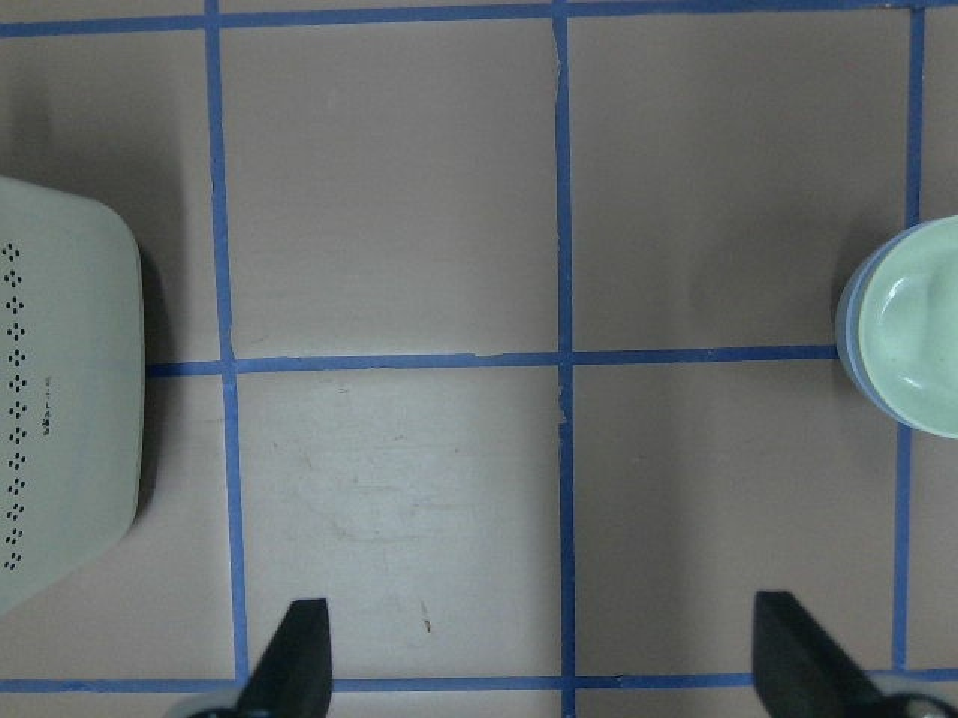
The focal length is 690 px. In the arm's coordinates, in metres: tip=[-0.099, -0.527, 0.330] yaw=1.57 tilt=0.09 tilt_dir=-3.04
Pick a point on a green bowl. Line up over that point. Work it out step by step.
Green bowl: pixel (918, 322)
Spot straight below the gripper: (509, 430)
Gap right in the image ≈ 0.281 m
Gap up in the image ≈ 0.070 m
Image right, in the arm's axes = (cos(yaw), sin(yaw)) = (cos(1.57), sin(1.57)) = (0.001, 1.000)
Image up, in the arm's axes = (-sin(yaw), cos(yaw)) = (-1.000, 0.001)
Move = gap right × image right + gap up × image up = 0.281 × (0.001, 1.000) + 0.070 × (-1.000, 0.001) = (-0.070, 0.281) m
Target = tip + move = (-0.099, -0.527) + (-0.070, 0.281) = (-0.169, -0.246) m
Distance to move = √((-0.070)² + 0.281²) = 0.290 m
Lined up before the move (within 0.02 m)? 0.290 ≥ 0.02, so no
